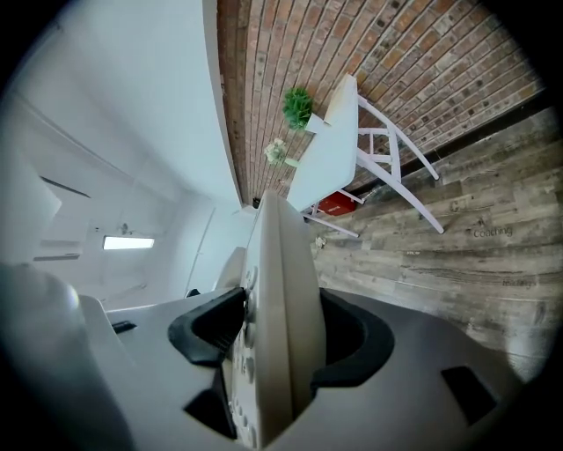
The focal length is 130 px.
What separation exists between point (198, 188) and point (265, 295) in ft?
10.80

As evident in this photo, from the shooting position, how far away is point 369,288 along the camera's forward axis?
816 millimetres

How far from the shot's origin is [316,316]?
66mm

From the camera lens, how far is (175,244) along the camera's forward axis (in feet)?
9.32

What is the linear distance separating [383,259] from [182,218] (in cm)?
392.2

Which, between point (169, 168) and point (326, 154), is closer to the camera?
point (326, 154)

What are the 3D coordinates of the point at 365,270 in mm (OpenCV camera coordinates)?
(675, 377, 914)

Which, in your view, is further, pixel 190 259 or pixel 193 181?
pixel 190 259

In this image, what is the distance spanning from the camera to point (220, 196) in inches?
109.48

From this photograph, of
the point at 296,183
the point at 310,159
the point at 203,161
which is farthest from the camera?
the point at 203,161

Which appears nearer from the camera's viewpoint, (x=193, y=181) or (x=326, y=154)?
(x=326, y=154)

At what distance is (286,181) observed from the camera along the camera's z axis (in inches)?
54.27

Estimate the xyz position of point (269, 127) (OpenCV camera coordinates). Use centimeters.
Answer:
(-8.0, -72.2, 87.1)

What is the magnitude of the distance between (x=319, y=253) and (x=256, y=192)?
1464mm

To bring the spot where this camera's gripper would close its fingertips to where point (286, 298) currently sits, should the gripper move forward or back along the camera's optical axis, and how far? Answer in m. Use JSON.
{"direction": "back", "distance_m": 0.040}

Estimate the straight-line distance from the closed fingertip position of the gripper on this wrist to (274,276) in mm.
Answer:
43

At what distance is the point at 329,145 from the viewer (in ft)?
1.51

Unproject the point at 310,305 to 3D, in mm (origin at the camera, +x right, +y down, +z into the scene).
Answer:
(17, 48, 70)

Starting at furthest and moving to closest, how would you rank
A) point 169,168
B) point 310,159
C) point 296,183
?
1. point 169,168
2. point 296,183
3. point 310,159

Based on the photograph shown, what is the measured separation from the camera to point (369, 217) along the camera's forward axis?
41.86 inches

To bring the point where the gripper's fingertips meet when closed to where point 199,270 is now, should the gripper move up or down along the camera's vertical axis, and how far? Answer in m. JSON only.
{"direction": "down", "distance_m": 1.147}

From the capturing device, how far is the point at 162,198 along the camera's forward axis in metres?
2.35

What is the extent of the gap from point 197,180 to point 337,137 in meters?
2.48

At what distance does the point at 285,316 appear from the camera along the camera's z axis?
2.27 inches

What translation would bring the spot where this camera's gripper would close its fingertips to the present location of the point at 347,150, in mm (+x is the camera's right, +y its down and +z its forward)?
(187, -248, 199)

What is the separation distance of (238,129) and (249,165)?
0.54m

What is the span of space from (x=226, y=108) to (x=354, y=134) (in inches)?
38.20
